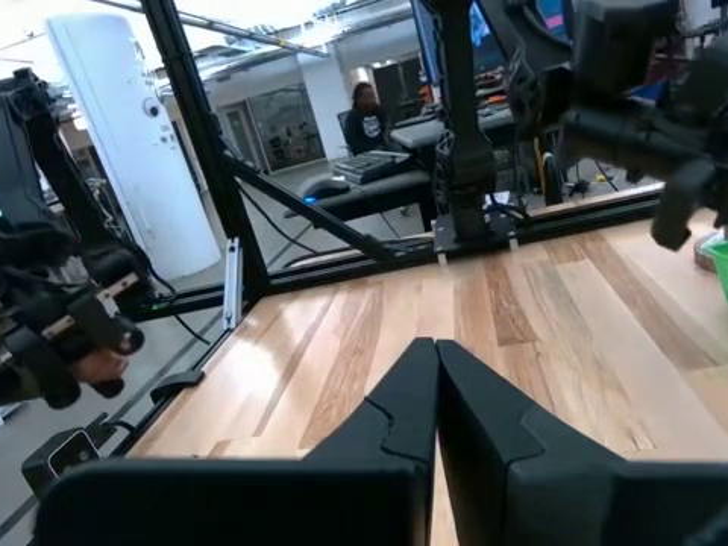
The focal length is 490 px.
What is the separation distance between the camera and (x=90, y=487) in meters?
0.04

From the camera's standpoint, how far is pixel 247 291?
803 millimetres

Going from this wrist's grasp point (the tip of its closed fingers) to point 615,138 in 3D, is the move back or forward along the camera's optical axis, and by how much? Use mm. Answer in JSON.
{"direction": "forward", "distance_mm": 273}

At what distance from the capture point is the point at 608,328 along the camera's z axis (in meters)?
0.45

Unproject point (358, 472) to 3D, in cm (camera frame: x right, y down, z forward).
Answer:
(0.0, 1.4, 3.5)

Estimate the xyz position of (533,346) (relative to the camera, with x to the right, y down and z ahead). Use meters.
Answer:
(0.160, 0.070, 0.458)

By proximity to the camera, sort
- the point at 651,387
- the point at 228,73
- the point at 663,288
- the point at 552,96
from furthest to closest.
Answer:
the point at 228,73 → the point at 663,288 → the point at 552,96 → the point at 651,387

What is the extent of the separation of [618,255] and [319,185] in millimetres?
798

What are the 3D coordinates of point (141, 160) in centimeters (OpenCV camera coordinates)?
(-157.6, -80.4, 357.0)

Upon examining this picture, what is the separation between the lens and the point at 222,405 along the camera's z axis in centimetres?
51.8

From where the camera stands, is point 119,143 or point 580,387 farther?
point 119,143

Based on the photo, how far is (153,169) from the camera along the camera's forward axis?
3616mm

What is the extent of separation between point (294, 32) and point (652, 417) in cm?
490.0

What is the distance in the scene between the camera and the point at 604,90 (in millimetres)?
377

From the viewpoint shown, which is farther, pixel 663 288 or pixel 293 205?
pixel 293 205

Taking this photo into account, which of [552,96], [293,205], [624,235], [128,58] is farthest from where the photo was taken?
[128,58]

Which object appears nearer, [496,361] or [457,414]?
[457,414]

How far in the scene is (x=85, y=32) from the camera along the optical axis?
3291mm

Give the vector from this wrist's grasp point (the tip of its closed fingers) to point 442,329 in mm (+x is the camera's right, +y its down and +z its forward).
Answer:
(70, 44, 430)

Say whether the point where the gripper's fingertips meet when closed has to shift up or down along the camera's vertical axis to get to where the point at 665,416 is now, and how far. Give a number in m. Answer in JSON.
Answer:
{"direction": "down", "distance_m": 0.081}

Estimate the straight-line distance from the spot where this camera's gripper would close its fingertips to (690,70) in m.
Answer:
0.35

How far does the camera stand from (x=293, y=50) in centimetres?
458.4

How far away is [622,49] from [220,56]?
15.738 ft

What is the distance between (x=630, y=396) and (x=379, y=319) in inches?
12.26

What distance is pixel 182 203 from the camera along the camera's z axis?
375.6 cm

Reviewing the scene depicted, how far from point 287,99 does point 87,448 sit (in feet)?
15.14

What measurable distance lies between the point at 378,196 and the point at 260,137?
3.89 meters
